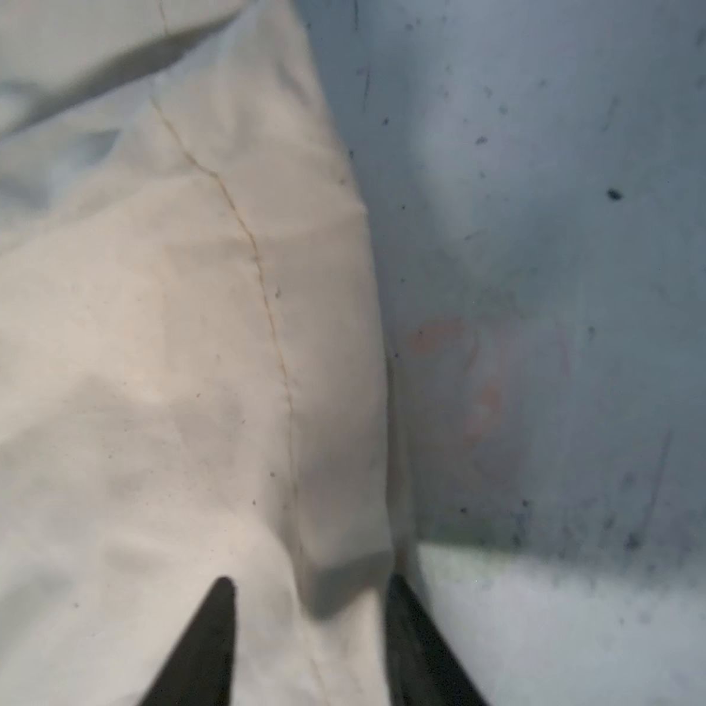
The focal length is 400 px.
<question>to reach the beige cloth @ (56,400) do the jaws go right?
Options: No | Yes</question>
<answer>No</answer>
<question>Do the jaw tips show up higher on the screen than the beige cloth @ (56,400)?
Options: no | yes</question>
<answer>no</answer>
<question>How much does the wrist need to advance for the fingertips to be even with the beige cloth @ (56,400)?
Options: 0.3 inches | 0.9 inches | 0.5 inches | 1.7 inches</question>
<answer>1.7 inches</answer>
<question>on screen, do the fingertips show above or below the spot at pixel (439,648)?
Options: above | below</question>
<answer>above</answer>
